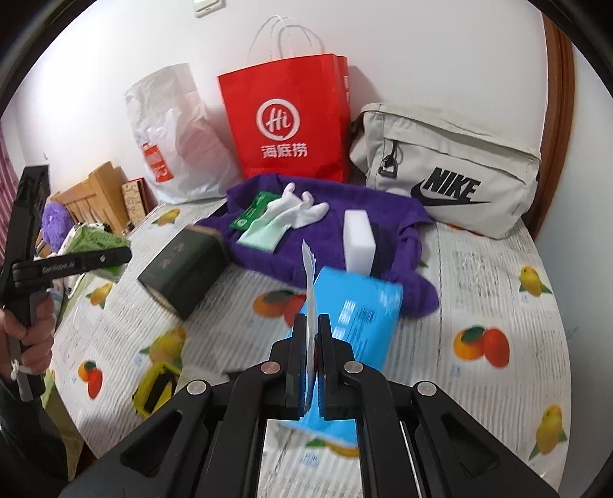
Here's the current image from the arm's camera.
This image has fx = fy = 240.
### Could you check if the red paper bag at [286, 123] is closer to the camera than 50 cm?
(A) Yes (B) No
A

